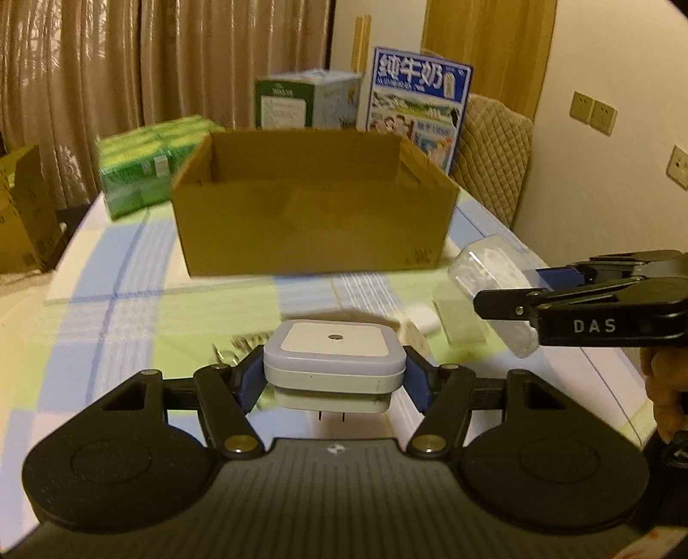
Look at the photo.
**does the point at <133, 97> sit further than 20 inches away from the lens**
yep

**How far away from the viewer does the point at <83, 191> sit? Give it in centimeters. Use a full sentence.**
The distance between the lens and the point at <83, 191> is 128.4 centimeters.

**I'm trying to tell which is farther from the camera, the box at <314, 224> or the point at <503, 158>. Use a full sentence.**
When the box at <314, 224> and the point at <503, 158> are compared by camera distance, the farther is the point at <503, 158>.

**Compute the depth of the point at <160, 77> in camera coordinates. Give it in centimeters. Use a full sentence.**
The distance from the camera to the point at <160, 77> is 106.0 centimeters.

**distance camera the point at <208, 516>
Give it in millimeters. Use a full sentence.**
Measured from the camera, the point at <208, 516> is 39 millimeters away.

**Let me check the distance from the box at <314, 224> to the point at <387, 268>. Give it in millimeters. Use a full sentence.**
The Euclidean distance from the box at <314, 224> to the point at <387, 268> measures 123 millimeters.

